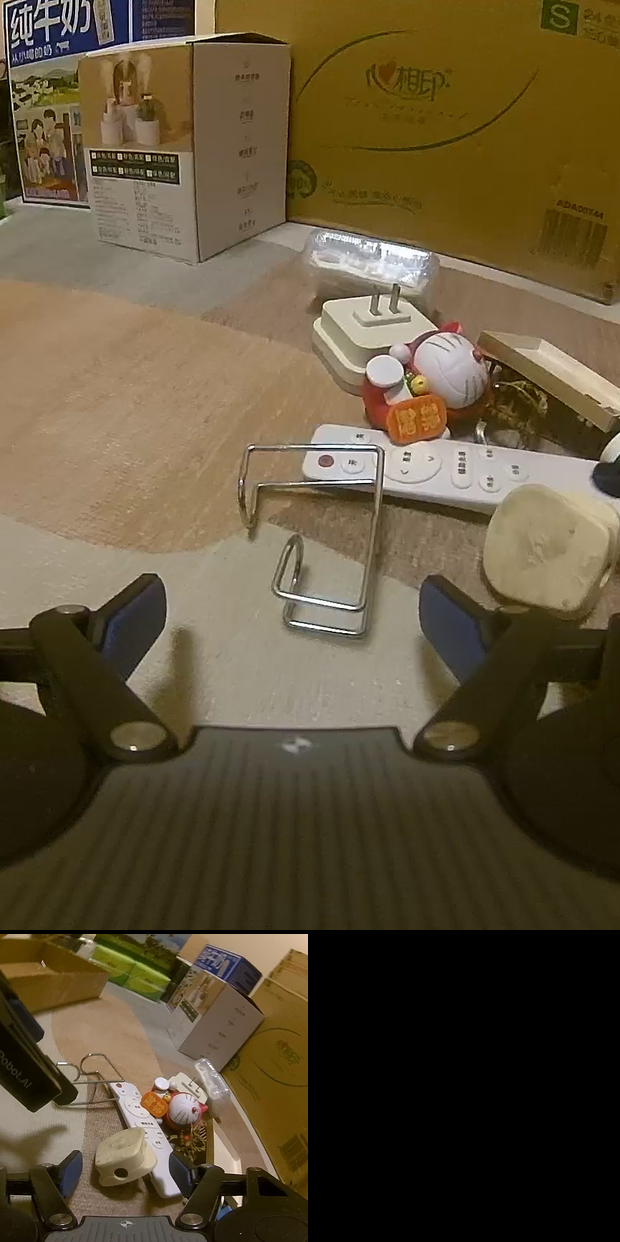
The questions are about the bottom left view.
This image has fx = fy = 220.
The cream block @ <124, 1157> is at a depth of 0.121 meters.
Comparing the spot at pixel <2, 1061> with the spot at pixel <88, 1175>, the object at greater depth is the spot at pixel <88, 1175>.
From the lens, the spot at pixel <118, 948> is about 0.600 meters away.
